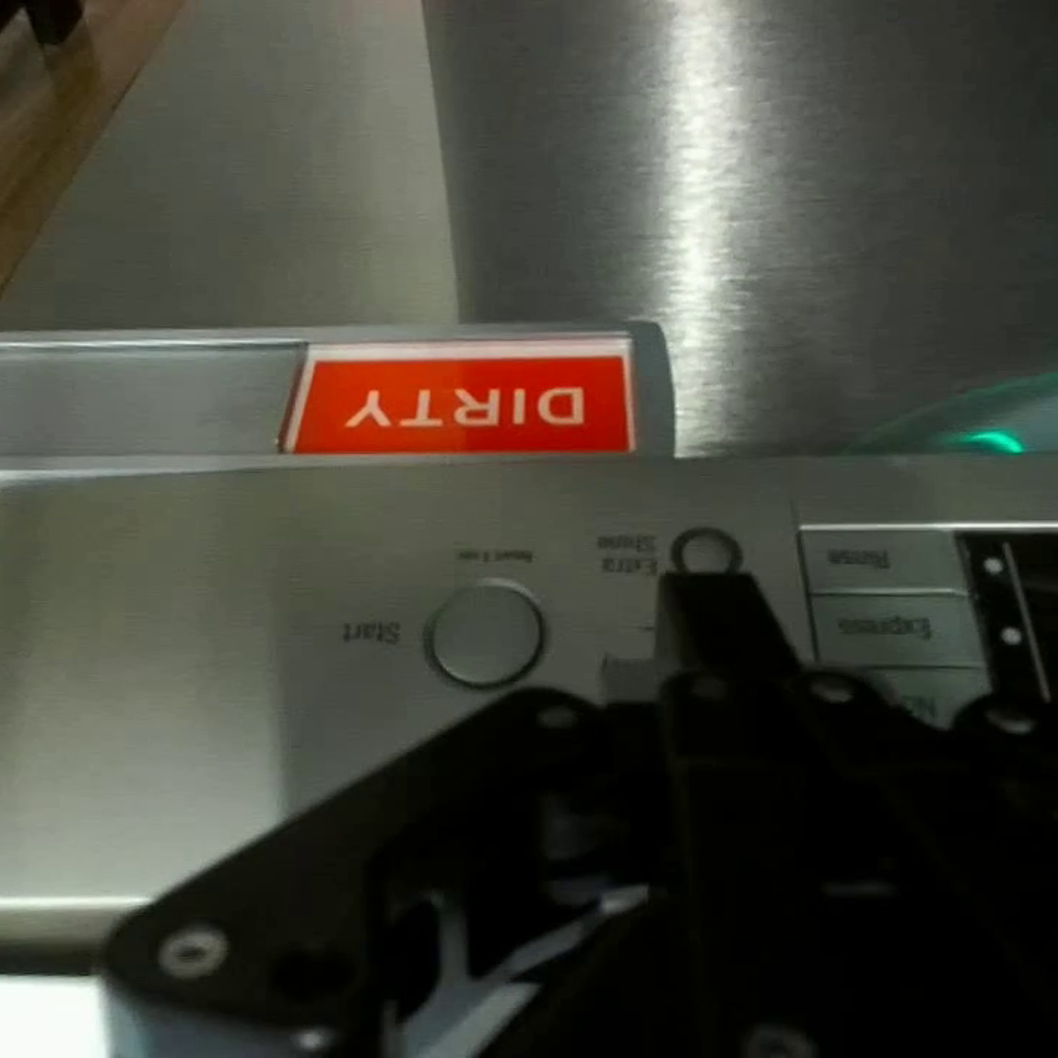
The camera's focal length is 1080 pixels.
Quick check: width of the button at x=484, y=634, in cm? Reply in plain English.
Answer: The button at x=484, y=634 is roughly 2.1 cm across.
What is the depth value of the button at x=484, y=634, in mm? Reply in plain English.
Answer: From where the picture was taken, the button at x=484, y=634 is about 199 mm away.
